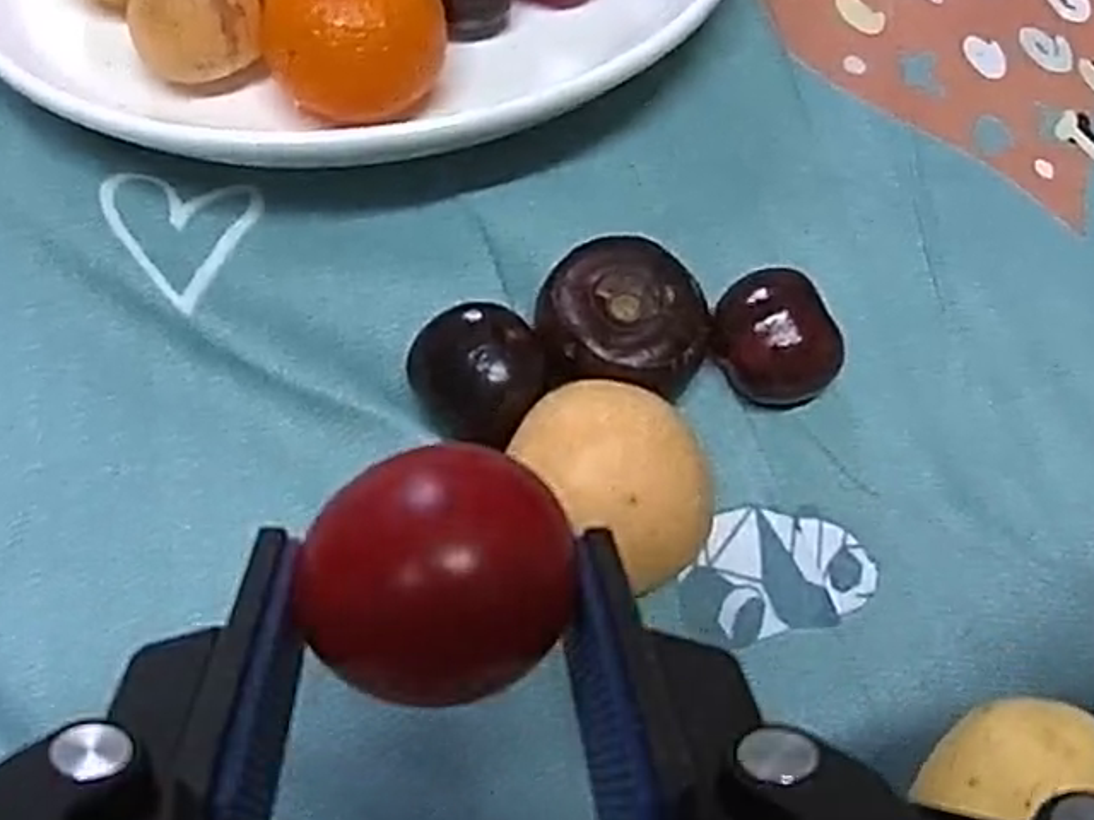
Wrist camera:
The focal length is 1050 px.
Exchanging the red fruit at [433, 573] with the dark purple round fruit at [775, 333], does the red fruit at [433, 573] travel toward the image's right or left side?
right
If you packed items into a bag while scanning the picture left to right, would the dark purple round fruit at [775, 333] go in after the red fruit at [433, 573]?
yes
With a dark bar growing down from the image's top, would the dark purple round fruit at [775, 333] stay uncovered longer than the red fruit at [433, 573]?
no
